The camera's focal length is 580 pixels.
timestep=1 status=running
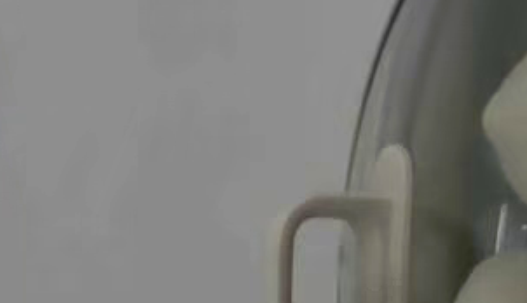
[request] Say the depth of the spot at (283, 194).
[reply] Around 49.3 centimetres
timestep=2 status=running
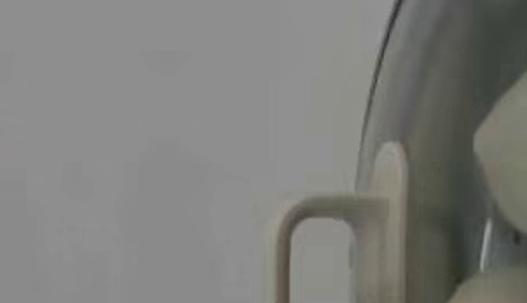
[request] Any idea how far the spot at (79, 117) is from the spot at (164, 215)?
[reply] Around 11.5 centimetres
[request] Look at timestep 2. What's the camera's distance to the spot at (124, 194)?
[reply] Around 49.7 centimetres
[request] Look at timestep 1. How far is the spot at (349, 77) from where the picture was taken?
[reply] Around 51.4 centimetres
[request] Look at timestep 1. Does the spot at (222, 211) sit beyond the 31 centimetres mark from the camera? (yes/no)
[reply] Yes
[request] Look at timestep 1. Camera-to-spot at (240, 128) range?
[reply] Around 50.1 centimetres
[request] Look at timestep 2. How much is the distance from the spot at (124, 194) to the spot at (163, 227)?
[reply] Around 4.4 centimetres
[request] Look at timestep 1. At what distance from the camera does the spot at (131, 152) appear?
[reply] Around 49.4 centimetres
